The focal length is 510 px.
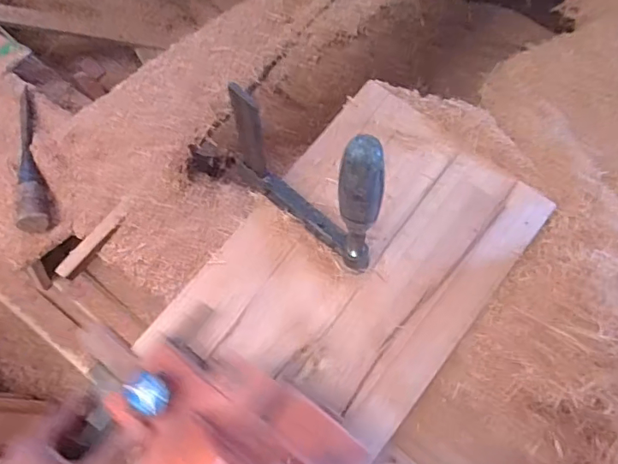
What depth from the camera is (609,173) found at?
0.60 metres

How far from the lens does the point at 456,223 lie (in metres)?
0.53

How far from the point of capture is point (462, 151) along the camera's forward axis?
571mm

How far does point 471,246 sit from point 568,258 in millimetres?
91

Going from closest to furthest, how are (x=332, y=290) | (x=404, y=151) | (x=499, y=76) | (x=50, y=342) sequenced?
(x=332, y=290)
(x=404, y=151)
(x=499, y=76)
(x=50, y=342)

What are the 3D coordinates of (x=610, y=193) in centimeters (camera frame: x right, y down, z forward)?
(33.7, -4.3, 56.8)

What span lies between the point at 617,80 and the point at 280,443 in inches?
23.08

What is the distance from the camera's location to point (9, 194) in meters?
0.72

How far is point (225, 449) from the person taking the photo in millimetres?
381

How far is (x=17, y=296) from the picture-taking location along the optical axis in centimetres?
141.1

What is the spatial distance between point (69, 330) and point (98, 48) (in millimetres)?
757

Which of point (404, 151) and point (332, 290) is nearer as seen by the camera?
point (332, 290)

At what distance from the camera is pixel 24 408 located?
113.8 centimetres

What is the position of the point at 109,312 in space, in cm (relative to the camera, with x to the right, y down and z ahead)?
(-55.2, 22.4, 140.8)

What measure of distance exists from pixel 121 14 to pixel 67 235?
895 millimetres

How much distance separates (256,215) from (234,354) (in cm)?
14.6

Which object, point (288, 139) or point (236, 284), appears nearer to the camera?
point (236, 284)

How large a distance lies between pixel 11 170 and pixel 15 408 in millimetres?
653

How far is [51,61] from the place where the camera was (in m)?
1.22

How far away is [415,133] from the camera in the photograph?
57.2 centimetres

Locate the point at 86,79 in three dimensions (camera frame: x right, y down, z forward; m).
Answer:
(-0.566, -0.388, 1.289)

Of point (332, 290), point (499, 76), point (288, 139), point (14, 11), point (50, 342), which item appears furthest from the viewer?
point (50, 342)
